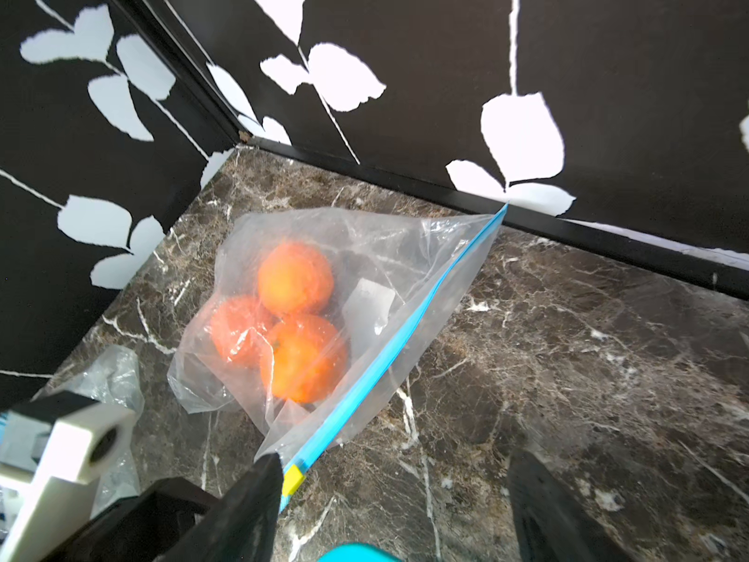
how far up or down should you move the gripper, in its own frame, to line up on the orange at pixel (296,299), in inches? down 2.7 inches
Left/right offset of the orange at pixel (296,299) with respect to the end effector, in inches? left 3.9 inches
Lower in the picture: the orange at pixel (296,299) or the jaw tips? the jaw tips
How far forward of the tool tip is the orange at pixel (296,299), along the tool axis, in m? approximately 0.225 meters
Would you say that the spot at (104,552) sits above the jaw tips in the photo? no
